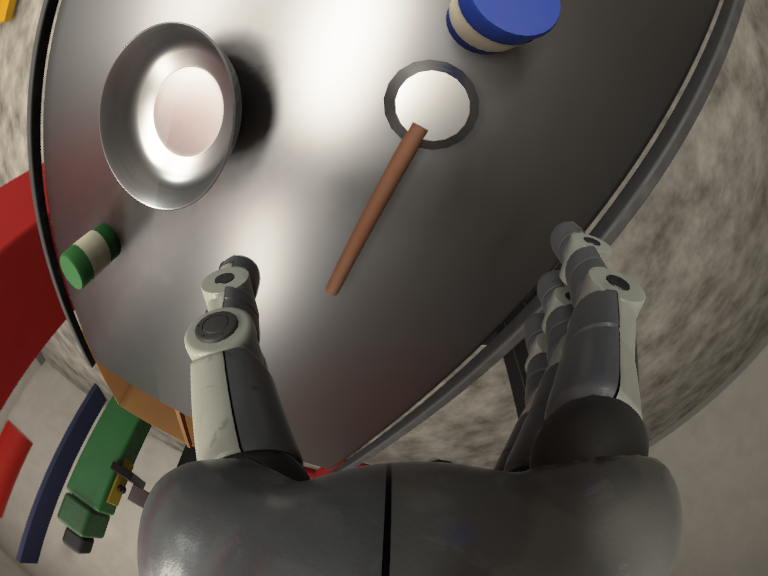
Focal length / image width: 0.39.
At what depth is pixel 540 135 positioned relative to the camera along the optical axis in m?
0.222

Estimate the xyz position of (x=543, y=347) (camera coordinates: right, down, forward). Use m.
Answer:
(0.085, 0.032, 0.141)

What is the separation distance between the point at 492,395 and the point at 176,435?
2284mm

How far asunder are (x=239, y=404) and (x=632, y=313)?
0.118 m

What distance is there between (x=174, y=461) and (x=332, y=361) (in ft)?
18.741

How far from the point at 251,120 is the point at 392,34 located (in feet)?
0.488

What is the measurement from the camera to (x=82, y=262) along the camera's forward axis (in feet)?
0.818

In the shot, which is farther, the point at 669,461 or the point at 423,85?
the point at 669,461

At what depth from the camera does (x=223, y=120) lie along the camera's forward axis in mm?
222

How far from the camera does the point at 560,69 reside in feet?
0.592

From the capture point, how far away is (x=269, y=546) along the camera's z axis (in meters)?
0.022

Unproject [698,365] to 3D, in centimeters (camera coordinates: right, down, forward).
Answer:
(319.3, 78.7, 172.8)

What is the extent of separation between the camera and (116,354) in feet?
1.691

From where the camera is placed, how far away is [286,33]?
0.181 metres

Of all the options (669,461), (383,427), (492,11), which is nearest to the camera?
(492,11)

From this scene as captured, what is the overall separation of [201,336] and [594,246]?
16.1 cm

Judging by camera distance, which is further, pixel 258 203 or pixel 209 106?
pixel 258 203

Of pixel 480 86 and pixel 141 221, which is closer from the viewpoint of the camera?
pixel 480 86

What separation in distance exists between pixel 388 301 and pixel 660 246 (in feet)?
5.555

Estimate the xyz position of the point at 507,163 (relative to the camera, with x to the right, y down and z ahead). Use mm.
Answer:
(114, -115, 243)

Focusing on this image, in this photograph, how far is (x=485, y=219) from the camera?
0.915 feet

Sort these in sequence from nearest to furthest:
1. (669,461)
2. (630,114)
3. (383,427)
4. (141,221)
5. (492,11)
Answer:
(492,11)
(630,114)
(141,221)
(383,427)
(669,461)

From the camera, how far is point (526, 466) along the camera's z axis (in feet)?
0.206
